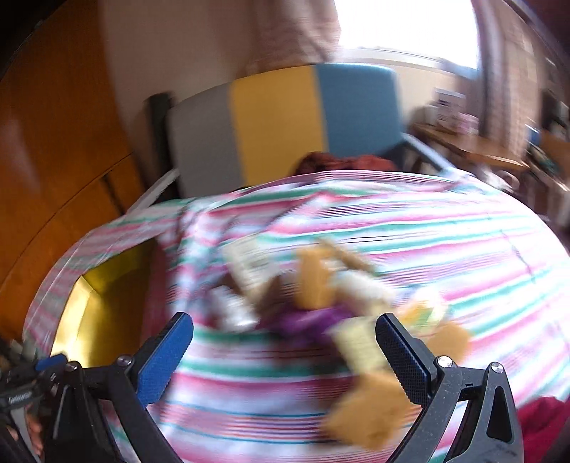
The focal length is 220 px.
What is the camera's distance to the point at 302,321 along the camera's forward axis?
0.22 meters

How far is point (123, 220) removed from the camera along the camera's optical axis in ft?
1.89

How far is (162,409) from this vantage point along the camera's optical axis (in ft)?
0.57

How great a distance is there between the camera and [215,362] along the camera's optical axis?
22.5cm

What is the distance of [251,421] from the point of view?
170mm

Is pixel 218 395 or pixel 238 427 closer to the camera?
pixel 238 427

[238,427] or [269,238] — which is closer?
[238,427]

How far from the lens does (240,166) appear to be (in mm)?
948

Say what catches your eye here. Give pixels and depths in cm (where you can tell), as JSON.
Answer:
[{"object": "sponge", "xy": [314, 281], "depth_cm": 22.6}, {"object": "gold tin", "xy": [93, 305]}]

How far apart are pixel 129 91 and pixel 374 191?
1.59 meters

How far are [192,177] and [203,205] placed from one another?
2.021 ft

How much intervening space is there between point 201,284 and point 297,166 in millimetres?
511

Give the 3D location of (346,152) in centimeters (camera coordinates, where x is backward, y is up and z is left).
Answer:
(-85.8, 42.1, -27.3)

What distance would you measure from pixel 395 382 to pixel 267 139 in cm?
95.5

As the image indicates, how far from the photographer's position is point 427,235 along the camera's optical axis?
0.33m

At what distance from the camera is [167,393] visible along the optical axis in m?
0.19

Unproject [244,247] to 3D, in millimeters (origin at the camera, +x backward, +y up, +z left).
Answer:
(-300, 3, 53)

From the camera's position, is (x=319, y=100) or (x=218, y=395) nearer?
(x=218, y=395)
